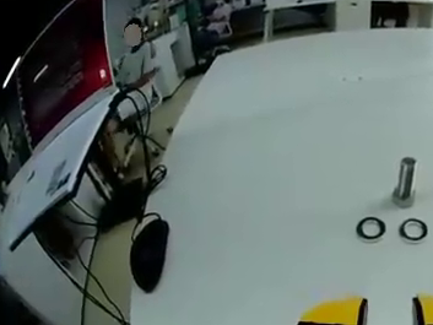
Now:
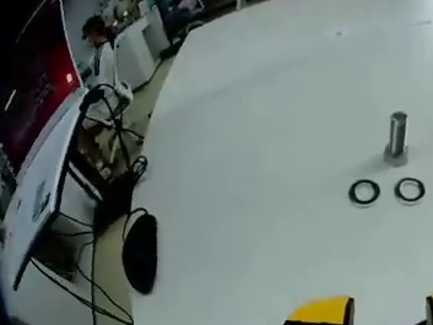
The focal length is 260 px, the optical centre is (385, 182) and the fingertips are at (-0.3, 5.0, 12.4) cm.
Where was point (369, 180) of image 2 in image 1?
[376, 217]
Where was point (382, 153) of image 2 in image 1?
[390, 194]
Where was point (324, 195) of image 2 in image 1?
[332, 228]
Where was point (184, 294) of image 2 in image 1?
[186, 300]
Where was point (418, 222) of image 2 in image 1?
[421, 260]
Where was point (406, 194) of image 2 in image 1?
[410, 233]
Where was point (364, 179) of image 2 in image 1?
[372, 217]
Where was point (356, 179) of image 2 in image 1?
[364, 216]
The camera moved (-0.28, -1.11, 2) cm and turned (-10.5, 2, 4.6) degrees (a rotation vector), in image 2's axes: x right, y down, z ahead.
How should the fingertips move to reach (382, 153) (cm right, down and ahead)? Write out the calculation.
In image 1: (390, 194)
Lens distortion: small
Without the rotation = (390, 194) rotated by (10.5, -2, -4.6) degrees = (380, 146)
Parallax in y = 146 - 153 = -7 px, too small to triangulate
Depth by eye ~ 33.4 cm
Right of the camera = (x - centre x) * depth / focal length = (382 - 385) * 33.4 / 260 = -0.4 cm
Down from the camera = (y - centre y) * depth / focal length = (153 - 182) * 33.4 / 260 = -3.7 cm
From the fingertips = (right, down, depth) - fingertips = (-0.4, -3.7, 33.4) - (-0.3, 5.0, 12.4) = (-0.1, -8.7, 21.0) cm
Between the fingers? no
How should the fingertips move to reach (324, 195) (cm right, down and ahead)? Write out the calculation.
In image 1: (332, 228)
Lens distortion: too large to triangulate
Depth by eye ~ 29.7 cm
Right of the camera = (x - centre x) * depth / focal length = (324 - 385) * 29.7 / 260 = -7.0 cm
Down from the camera = (y - centre y) * depth / focal length = (195 - 182) * 29.7 / 260 = 1.5 cm
From the fingertips = (right, down, depth) - fingertips = (-7.0, 1.5, 29.7) - (-0.3, 5.0, 12.4) = (-6.7, -3.5, 17.3) cm
Between the fingers? no
